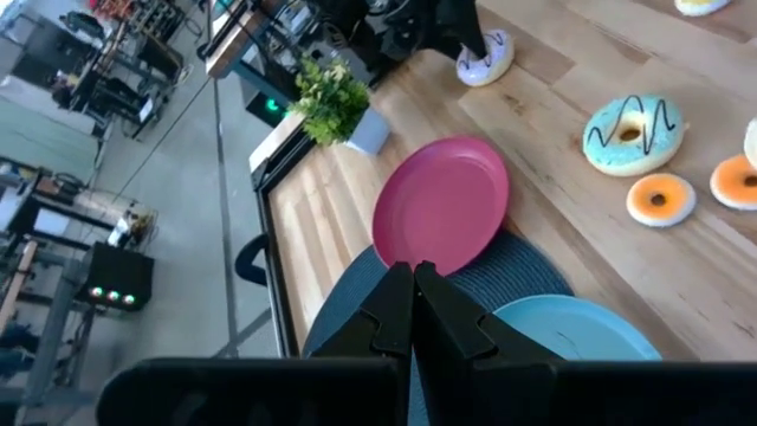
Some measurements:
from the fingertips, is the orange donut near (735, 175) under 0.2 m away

no

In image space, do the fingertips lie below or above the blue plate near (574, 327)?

above

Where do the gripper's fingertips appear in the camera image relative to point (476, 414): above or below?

above

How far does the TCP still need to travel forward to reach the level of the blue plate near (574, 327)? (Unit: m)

0.194 m

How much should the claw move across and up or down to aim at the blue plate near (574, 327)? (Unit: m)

right 0.164 m, then down 0.157 m

